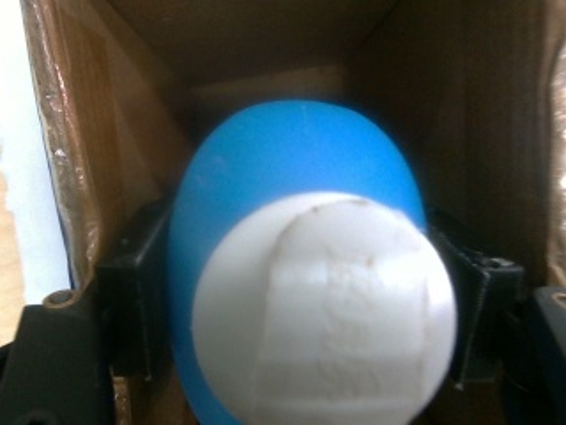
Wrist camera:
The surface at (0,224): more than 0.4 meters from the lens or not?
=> no
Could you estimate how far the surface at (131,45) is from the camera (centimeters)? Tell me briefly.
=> Along the camera's viewing axis, the surface at (131,45) is 11.5 centimeters out.
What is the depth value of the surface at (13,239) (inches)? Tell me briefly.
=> The range from the camera to the surface at (13,239) is 9.8 inches.
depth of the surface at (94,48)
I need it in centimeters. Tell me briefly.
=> The surface at (94,48) has a depth from the camera of 8.7 centimeters.
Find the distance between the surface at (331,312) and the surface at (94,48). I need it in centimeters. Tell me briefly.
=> A string stretched from the surface at (331,312) to the surface at (94,48) would measure 8.0 centimeters.
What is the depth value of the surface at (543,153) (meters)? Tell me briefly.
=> Measured from the camera, the surface at (543,153) is 0.079 meters away.
